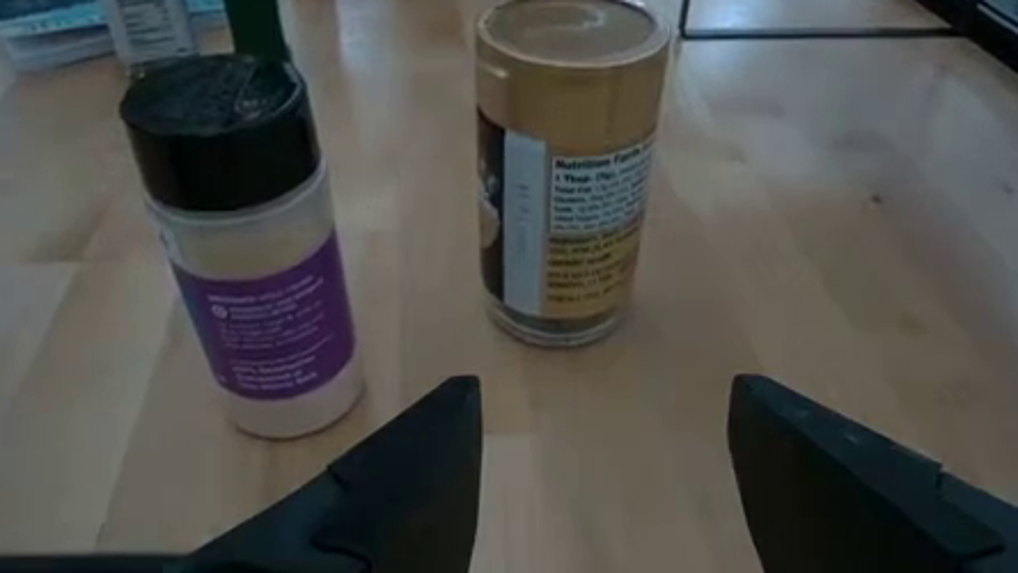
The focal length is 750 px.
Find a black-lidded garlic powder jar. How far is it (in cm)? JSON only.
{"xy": [244, 241], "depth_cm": 18.7}
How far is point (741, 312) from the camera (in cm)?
29.4
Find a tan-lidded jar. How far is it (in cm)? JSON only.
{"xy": [574, 163], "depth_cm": 22.4}
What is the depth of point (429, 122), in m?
0.398
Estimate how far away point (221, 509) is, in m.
0.222
